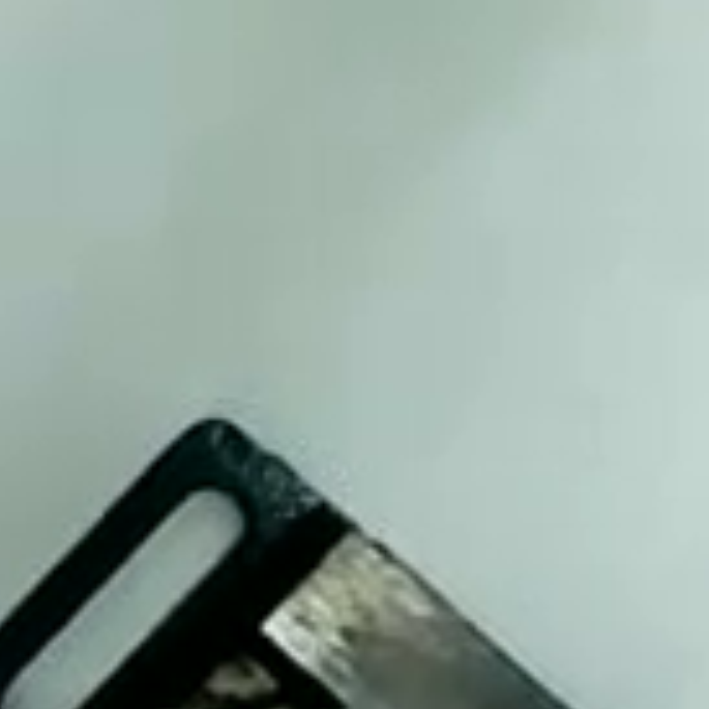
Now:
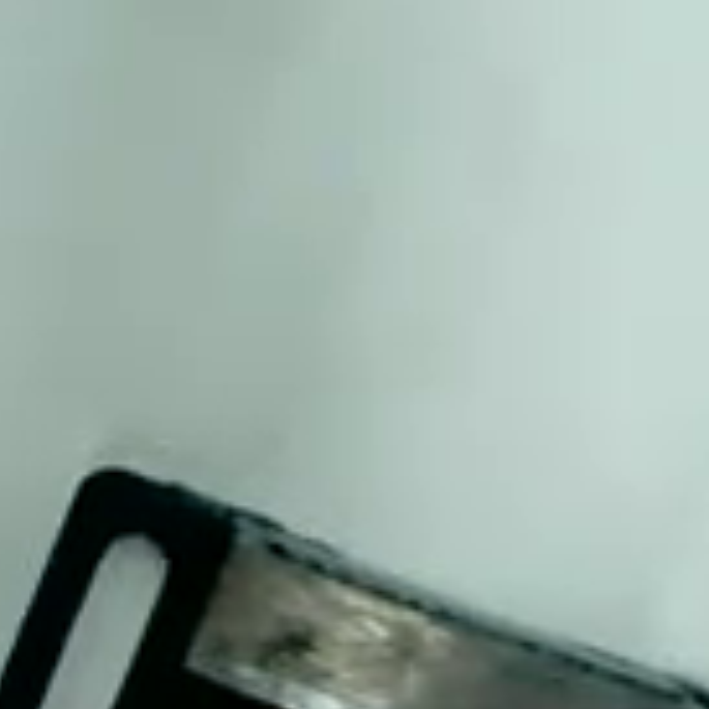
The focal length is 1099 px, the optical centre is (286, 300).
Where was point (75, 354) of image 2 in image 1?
[220, 300]
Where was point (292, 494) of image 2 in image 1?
[377, 504]
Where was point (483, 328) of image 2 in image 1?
[601, 415]
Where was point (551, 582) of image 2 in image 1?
[579, 668]
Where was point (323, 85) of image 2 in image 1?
[532, 139]
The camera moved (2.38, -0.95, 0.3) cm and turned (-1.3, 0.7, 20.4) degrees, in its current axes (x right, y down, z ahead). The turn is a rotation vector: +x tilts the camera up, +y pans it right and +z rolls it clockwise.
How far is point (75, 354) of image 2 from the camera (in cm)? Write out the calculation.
Match in image 1: (220, 300)
Lens distortion: small
With the camera's turn undone = (220, 300) rotated by (1.3, -0.7, -20.4) degrees = (207, 301)
Shift in x = 207 - 75 = 132 px
Pixels from centre = 207 - 286 = -79 px
Depth = (focal length * move right - pixels from centre * move ahead) / shift = (1099 * 2.38 - (-79) * 0.3) / 132 = (2615.62 - (-23.7)) / 132 = 2639.32 / 132 = 20.0 cm
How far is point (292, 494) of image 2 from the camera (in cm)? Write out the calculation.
Match in image 1: (377, 504)
Lens distortion: small
With the camera's turn undone = (377, 504) rotated by (1.3, -0.7, -20.4) degrees = (424, 437)
Shift in x = 424 - 292 = 132 px
Pixels from centre = 424 - 286 = 138 px
Depth = (focal length * move right - pixels from centre * move ahead) / shift = (1099 * 2.38 - 138 * 0.3) / 132 = (2615.62 - 41.4) / 132 = 2574.22 / 132 = 19.5 cm
